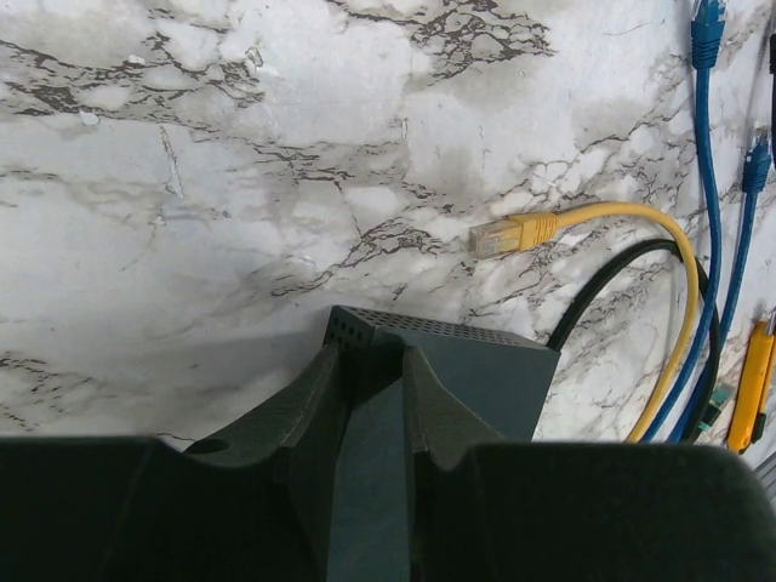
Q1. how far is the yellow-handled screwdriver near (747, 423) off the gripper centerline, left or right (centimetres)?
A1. 33.0 centimeters right.

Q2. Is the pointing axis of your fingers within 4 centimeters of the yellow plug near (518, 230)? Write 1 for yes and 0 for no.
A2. 0

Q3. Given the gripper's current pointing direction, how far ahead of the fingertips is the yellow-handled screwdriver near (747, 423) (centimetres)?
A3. Approximately 10.4 centimeters.

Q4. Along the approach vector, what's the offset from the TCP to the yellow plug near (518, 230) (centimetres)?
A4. Approximately 6.1 centimeters.

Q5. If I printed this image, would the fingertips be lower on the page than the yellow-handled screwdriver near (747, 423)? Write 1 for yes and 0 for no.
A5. 0.

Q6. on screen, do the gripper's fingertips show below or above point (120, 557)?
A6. Above.

